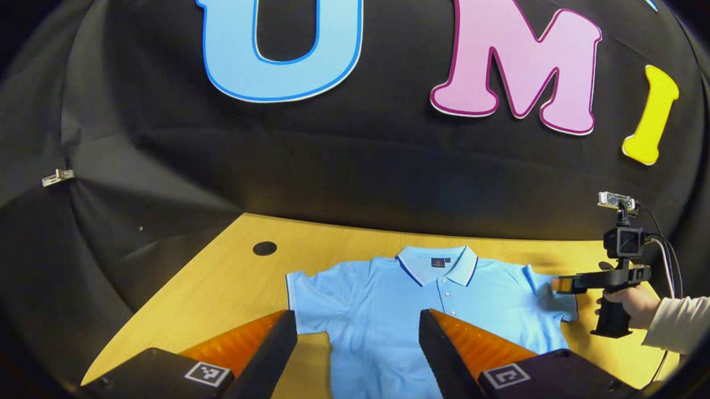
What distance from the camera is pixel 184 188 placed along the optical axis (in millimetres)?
540

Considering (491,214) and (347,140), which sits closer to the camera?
(347,140)

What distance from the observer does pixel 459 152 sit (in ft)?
1.371

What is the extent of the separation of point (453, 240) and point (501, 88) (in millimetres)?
383

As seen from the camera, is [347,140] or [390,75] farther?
[347,140]

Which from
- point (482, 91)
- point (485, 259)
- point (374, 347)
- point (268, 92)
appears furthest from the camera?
point (485, 259)

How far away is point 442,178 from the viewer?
0.461 meters

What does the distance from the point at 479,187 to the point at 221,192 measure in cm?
56.8

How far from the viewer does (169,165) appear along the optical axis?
49.9cm

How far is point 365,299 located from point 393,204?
227 mm

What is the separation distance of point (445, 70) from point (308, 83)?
21.3 centimetres

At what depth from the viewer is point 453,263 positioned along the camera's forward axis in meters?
0.468

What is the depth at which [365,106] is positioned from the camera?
1.281 feet

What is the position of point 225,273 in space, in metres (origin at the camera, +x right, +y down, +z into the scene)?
(-0.245, 0.159, 0.436)

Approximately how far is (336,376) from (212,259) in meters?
0.362

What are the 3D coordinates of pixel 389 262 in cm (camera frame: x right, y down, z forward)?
(6.6, 13.7, 48.6)

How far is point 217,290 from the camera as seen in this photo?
0.391m

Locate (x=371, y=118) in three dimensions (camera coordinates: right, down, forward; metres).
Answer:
(0.025, -0.147, 0.402)

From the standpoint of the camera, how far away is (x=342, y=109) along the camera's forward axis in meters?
0.397

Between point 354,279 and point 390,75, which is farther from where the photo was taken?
point 354,279

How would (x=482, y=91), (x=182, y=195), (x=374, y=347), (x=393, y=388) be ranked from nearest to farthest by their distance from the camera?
(x=393, y=388) → (x=374, y=347) → (x=482, y=91) → (x=182, y=195)

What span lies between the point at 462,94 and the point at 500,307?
394 mm

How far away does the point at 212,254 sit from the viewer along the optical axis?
1.599ft
